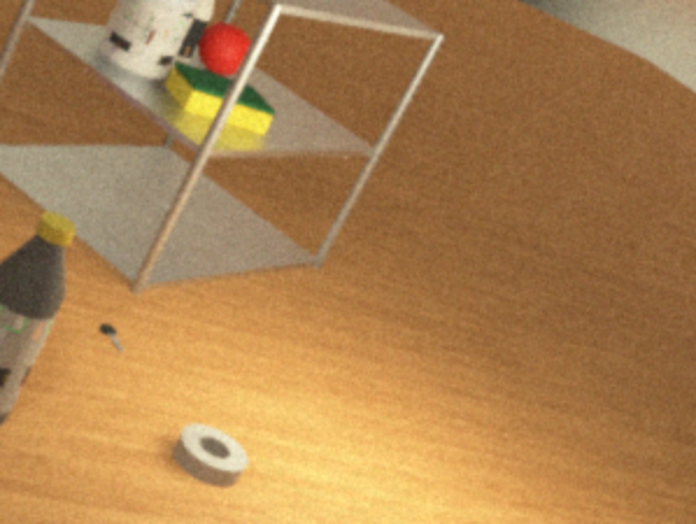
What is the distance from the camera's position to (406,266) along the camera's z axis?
2013 mm

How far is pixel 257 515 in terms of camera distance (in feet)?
3.905

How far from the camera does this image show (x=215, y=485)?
119.7 cm

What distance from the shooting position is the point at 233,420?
52.10 inches

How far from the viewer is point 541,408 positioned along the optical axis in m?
1.764

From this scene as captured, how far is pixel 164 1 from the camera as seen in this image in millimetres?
1491

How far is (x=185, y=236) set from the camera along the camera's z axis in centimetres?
166.1

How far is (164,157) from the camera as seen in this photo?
1.888 metres

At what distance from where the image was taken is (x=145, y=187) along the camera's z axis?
174.5cm
